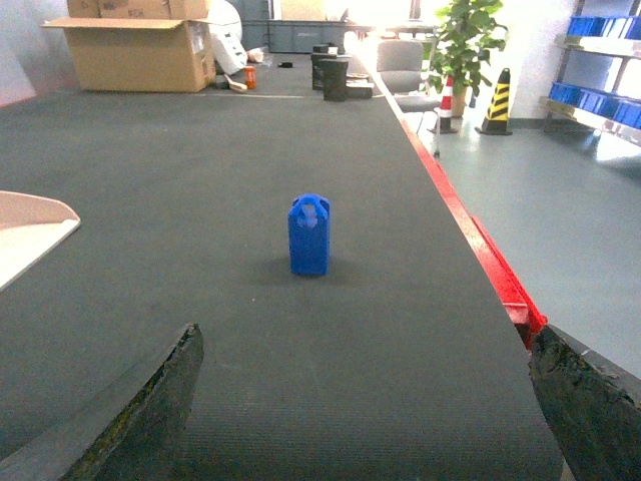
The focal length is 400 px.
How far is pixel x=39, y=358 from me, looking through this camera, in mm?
381
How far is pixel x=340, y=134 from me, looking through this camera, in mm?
1065
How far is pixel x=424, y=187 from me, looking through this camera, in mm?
767
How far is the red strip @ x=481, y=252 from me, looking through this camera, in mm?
561
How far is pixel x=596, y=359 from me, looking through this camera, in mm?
83
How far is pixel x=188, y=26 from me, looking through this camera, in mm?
1449
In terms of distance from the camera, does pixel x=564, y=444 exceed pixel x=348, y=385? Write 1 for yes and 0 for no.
0
